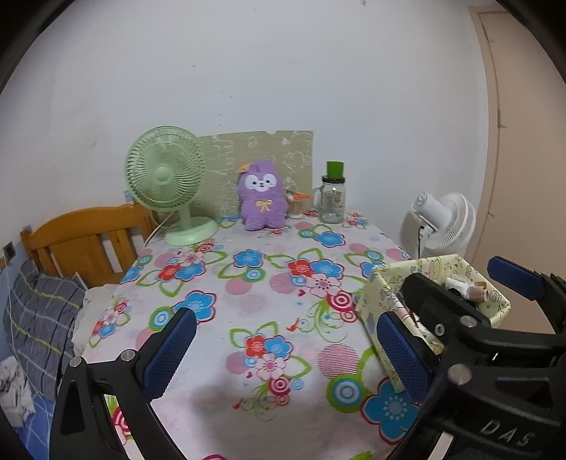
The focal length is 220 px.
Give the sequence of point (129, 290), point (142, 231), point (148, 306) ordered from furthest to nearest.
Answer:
point (142, 231)
point (129, 290)
point (148, 306)

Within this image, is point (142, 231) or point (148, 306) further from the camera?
point (142, 231)

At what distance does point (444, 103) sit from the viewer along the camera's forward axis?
24.65 inches

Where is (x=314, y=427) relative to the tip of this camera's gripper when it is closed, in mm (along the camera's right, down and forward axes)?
(32, 166, 49)

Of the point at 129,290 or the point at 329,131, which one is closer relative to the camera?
the point at 129,290

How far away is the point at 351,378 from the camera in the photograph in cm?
23.4

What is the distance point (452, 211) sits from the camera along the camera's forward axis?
2.193 ft

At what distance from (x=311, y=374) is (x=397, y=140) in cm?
84.6

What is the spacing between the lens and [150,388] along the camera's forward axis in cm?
5.8

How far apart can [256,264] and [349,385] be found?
0.318m

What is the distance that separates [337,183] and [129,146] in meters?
0.703

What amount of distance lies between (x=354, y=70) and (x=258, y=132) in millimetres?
427

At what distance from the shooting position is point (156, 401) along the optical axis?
191 millimetres

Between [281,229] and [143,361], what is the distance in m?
0.578

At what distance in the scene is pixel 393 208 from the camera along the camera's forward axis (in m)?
0.840

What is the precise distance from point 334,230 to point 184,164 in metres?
0.439

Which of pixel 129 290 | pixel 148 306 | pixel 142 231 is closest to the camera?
pixel 148 306

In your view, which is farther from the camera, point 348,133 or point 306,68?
point 348,133

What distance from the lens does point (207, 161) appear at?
638 millimetres

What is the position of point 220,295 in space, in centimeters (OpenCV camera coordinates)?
(-12.0, 8.9, 38.4)

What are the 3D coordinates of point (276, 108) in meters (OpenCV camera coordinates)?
(-0.027, -0.443, 0.596)

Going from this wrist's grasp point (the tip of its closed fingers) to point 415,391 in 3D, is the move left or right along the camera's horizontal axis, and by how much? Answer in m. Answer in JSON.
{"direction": "right", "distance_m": 0.049}

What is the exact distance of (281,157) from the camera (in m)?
0.678

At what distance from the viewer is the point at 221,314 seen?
0.342m

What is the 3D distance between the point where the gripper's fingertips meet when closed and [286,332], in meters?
0.203

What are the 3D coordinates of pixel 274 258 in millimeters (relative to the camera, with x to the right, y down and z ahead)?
(-25, 25, 492)

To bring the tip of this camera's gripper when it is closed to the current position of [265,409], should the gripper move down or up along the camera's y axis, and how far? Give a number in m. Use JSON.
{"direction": "down", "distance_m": 0.155}
